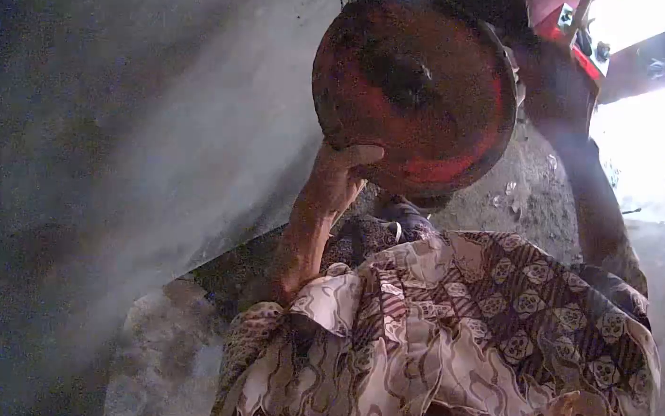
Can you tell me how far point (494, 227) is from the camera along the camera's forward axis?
2.421 metres

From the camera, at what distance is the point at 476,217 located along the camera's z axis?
251.5cm

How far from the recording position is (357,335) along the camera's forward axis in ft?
0.768

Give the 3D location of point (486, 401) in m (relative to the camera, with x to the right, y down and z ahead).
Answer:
(0.099, 0.129, 0.143)

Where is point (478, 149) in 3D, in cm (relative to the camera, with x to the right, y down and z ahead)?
(20.9, -8.9, 38.2)

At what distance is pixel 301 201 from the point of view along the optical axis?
0.378 meters

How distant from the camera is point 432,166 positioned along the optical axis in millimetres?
382

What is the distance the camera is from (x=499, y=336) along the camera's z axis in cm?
21.2

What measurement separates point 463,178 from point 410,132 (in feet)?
0.344

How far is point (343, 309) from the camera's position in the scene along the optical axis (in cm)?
27.9

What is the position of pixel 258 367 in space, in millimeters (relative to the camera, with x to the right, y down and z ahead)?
(-72, 144, 234)

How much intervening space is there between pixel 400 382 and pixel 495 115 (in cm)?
38.6

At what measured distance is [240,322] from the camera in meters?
0.342

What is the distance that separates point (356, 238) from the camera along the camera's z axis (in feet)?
1.914
